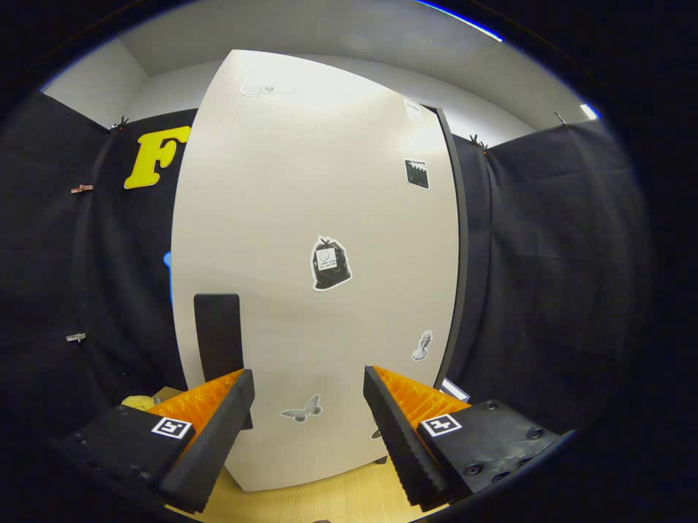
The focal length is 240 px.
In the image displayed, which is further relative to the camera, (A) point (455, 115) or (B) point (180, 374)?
(A) point (455, 115)

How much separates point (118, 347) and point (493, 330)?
4.910 ft

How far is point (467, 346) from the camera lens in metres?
0.908

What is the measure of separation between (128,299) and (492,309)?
4.630ft

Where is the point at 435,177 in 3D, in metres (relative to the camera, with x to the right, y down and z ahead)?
(0.124, -0.132, 0.298)

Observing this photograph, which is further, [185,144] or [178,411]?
[185,144]

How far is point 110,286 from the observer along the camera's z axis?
497 mm

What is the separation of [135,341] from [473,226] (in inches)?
54.65

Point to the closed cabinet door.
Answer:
(304, 188)

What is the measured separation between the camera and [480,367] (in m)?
0.870

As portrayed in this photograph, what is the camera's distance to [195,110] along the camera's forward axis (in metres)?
0.588

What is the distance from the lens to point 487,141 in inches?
38.28

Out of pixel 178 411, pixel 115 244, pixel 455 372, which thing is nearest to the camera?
pixel 178 411

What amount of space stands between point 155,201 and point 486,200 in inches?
51.14

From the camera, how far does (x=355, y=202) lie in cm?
23.7

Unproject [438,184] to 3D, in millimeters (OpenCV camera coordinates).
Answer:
(128, -121, 301)

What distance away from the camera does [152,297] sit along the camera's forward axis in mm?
555

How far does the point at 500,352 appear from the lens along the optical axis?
2.671 feet
